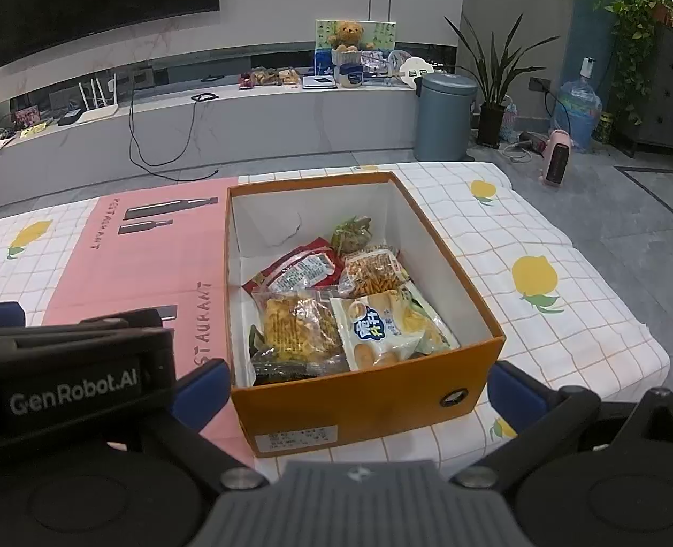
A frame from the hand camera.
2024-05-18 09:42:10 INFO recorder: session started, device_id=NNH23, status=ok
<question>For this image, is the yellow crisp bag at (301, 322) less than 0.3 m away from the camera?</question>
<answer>no</answer>
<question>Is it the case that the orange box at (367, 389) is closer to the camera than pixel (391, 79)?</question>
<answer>yes</answer>
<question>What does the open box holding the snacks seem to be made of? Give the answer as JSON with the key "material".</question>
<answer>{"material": "cardboard"}</answer>
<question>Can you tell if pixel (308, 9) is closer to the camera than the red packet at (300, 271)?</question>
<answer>no</answer>
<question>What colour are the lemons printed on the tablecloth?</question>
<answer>The printed lemons are yellow.</answer>
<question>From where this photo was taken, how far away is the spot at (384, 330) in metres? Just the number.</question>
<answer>0.365</answer>
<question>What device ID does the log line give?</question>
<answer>The device ID in the log line is NNH23.</answer>
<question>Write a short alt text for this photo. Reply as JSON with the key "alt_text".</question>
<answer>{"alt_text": "An open box of packaged snacks on a table, seen between the dark jaws of a gripper, with a living area behind."}</answer>
